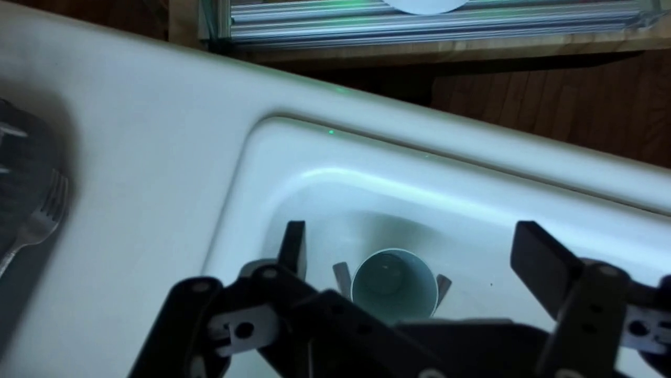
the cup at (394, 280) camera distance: 50.3 cm
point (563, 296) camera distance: 12.7 cm
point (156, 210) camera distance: 36.5 cm
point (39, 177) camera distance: 33.3 cm
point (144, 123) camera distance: 37.7 cm
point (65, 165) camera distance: 37.6 cm
